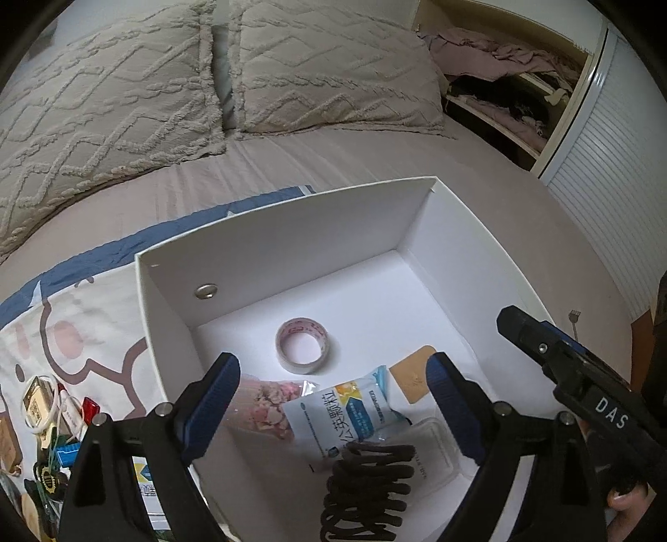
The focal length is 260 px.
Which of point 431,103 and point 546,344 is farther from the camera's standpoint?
point 431,103

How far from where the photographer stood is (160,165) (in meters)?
0.39

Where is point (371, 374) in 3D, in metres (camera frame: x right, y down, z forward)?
(0.036, 0.077, 0.214)

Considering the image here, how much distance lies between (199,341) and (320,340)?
0.12 metres

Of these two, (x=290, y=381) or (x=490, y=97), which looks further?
(x=490, y=97)

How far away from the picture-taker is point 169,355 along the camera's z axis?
126 millimetres

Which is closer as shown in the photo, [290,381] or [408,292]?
[290,381]

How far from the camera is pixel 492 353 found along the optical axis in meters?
0.23

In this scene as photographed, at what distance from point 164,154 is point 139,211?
14.9cm

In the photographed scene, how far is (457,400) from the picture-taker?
78mm

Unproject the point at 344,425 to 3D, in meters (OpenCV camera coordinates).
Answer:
(0.011, 0.112, 0.186)

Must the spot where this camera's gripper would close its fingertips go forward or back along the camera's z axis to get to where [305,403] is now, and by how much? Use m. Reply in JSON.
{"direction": "forward", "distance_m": 0.059}

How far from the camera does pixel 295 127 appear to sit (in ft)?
1.63

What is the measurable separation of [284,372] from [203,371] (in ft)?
0.24

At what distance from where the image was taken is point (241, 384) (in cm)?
18.1

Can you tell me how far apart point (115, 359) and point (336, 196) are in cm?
25.7

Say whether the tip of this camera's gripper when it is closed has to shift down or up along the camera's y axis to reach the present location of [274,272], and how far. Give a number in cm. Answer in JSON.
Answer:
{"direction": "up", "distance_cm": 4.7}

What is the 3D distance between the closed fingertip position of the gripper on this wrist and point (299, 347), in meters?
0.11

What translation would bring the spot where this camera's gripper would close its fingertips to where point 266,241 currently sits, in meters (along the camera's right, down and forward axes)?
(-0.049, -0.069, 0.058)

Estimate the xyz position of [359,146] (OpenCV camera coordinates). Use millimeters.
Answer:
(63, -310, 506)

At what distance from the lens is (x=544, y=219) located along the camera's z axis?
0.50 m

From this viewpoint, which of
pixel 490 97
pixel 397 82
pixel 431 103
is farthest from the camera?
pixel 490 97

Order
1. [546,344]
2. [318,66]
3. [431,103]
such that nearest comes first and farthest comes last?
1. [546,344]
2. [318,66]
3. [431,103]

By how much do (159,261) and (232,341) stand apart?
11.0 centimetres

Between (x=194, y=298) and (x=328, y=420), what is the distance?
0.15m

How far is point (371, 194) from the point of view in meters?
0.20

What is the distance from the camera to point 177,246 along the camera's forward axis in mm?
143
